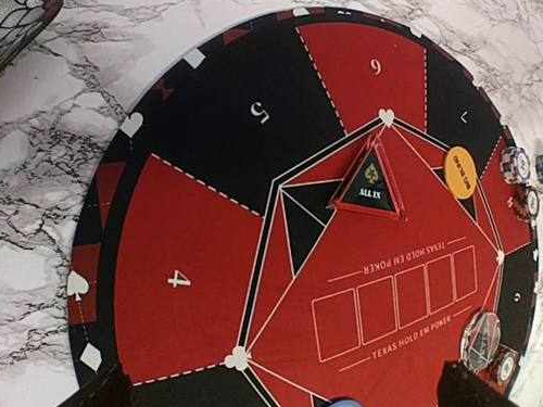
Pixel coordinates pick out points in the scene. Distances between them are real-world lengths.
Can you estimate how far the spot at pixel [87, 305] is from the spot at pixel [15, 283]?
4.4 cm
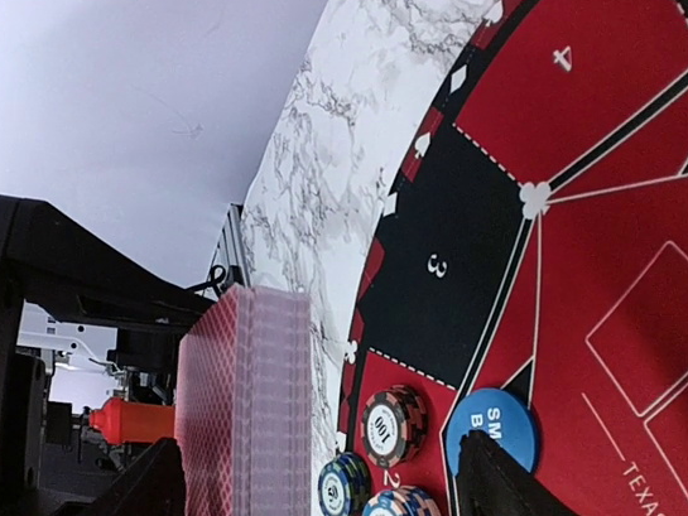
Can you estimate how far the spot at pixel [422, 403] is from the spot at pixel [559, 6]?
19.8 cm
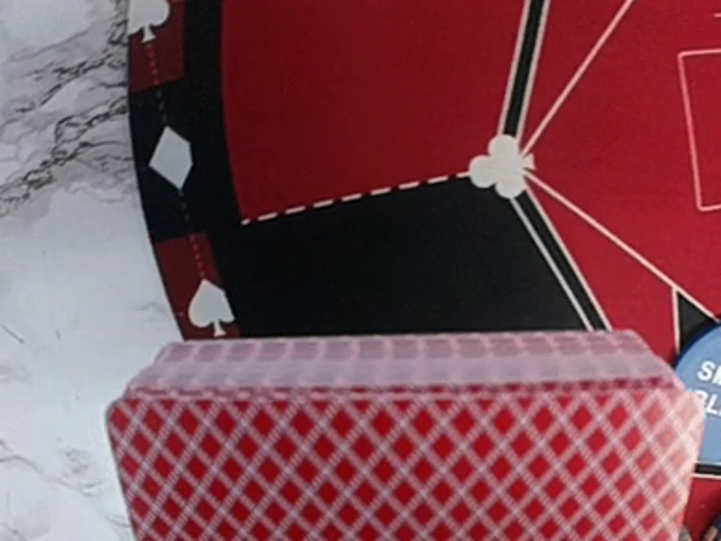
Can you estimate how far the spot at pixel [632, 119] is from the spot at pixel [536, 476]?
13.0 cm
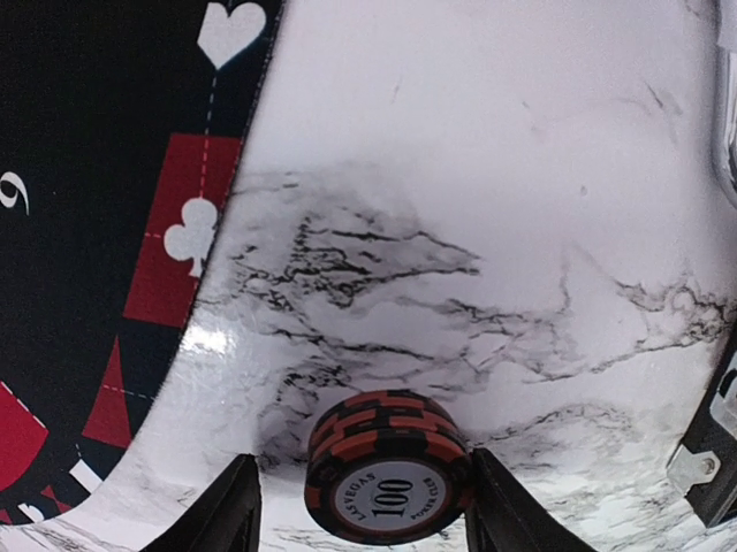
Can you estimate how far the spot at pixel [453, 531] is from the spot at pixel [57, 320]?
13.3 cm
